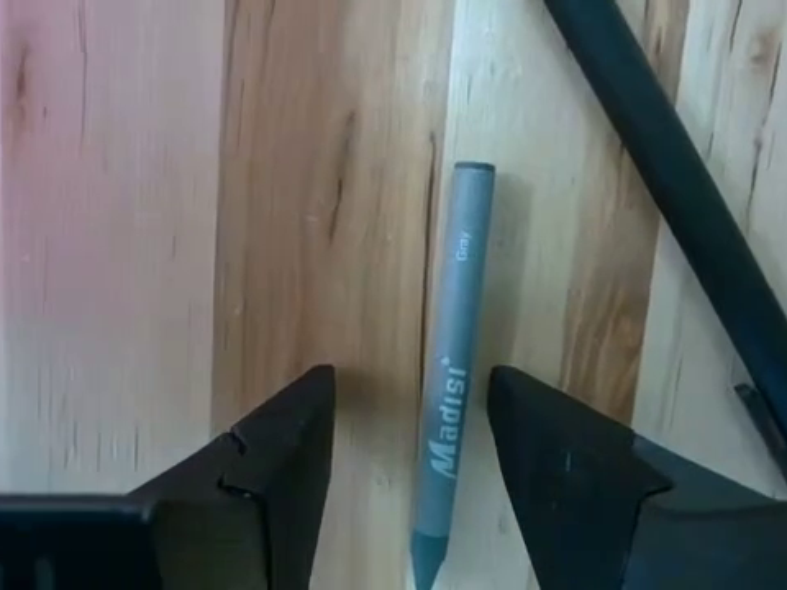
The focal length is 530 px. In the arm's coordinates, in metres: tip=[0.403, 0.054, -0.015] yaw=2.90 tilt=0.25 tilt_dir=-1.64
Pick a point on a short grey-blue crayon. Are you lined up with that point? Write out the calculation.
Short grey-blue crayon: at (463, 254)
Spot straight below the gripper: (423, 392)
Error right in the picture ≈ 0.006 m
Error up in the picture ≈ 0.028 m
Picture right, in the arm's axes = (cos(yaw), sin(yaw)) = (cos(2.90), sin(2.90)) = (-0.971, 0.239)
Picture up, in the arm's axes = (-sin(yaw), cos(yaw)) = (-0.239, -0.971)
Move = error right × picture right + error up × picture up = 0.006 × (-0.971, 0.239) + 0.028 × (-0.239, -0.971) = (-0.013, -0.026) m
Goal = tip + move = (0.403, 0.054) + (-0.013, -0.026) = (0.390, 0.028) m
Distance to move = √((-0.013)² + (-0.026)²) = 0.029 m
Lined up (within 0.02 m)? 0.029 ≥ 0.02, so no
